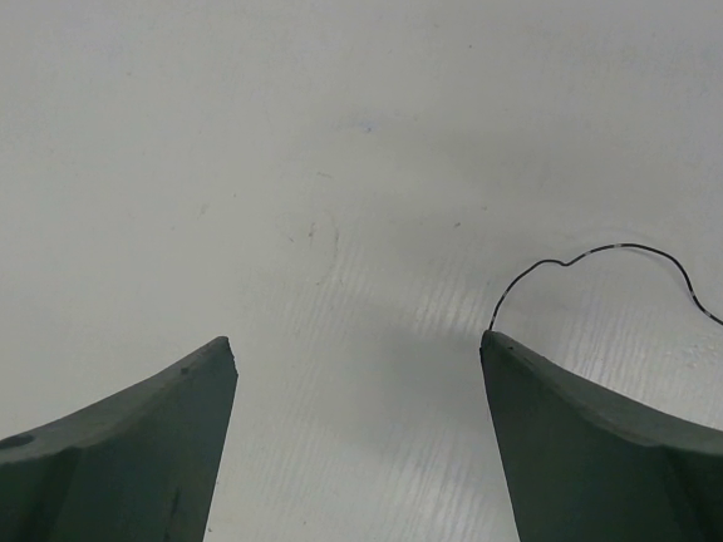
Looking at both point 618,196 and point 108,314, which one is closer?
point 618,196

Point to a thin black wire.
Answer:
(628, 245)

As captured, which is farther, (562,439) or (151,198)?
(151,198)

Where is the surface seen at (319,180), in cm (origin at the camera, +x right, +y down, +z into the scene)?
(-2.5, -5.4, 29.5)

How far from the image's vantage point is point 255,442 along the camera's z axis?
288mm

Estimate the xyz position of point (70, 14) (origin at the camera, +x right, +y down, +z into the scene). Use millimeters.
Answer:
(-217, -192, 370)

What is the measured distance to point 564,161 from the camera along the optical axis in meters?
0.255

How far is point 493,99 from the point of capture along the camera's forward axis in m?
0.270

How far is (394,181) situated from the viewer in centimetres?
28.1

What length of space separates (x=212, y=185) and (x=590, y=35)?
0.766 ft

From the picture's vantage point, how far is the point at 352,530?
0.872 ft

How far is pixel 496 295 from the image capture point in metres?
0.258

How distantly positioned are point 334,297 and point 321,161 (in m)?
0.083

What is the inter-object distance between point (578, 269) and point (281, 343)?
0.169 meters

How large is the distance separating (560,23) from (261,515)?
322 millimetres

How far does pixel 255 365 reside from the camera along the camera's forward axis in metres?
0.294

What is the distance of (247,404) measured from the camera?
292mm

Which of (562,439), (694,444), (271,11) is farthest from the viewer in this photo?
(271,11)
